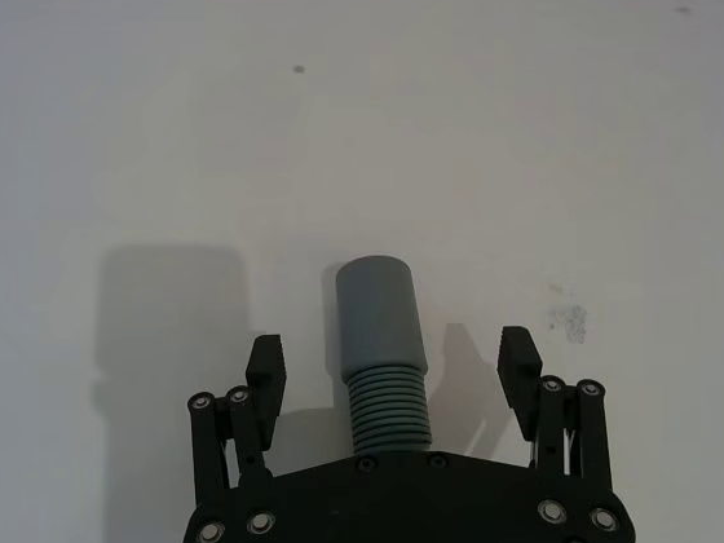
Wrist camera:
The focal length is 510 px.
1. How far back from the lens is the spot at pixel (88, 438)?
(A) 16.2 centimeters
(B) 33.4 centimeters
A
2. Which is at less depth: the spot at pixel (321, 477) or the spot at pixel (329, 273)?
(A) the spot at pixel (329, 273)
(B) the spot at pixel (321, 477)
B
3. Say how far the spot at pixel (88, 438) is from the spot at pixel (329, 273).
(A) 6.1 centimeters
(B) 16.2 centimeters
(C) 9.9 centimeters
C
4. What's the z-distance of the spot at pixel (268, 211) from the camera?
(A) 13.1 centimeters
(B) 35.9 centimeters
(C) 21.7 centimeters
C
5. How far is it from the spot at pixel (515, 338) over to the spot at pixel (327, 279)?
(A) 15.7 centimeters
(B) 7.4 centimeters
B
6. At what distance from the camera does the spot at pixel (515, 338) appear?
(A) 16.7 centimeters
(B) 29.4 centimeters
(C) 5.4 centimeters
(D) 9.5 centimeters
A
